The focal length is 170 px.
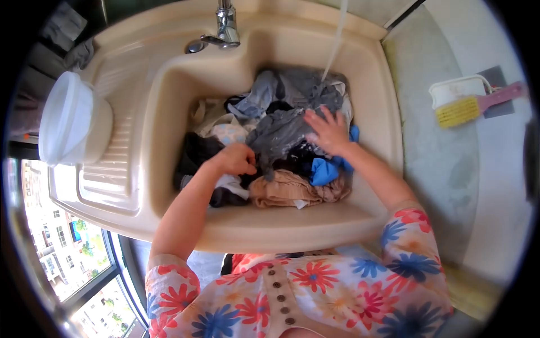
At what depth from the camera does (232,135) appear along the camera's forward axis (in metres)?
0.424

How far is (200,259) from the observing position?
1.134 m

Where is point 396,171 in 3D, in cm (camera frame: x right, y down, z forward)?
(30.9, 2.0, 35.3)

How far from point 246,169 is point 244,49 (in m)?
0.274

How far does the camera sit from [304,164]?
463 millimetres

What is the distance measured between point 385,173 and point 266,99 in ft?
1.195

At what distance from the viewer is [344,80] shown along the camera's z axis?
1.676 feet

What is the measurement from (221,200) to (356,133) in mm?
420

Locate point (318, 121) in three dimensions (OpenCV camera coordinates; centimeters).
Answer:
(12.4, -11.1, 44.8)

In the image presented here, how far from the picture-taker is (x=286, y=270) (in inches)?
9.34

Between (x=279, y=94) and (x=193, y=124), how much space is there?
263 millimetres

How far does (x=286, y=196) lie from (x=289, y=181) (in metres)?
0.038

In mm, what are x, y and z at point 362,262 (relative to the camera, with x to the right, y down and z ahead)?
(128, 142, 196)

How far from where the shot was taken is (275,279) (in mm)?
215

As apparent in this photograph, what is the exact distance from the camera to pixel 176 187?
380 millimetres

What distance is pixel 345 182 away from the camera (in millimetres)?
496

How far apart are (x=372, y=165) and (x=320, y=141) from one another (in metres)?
0.147

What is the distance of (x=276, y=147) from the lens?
44.5 cm
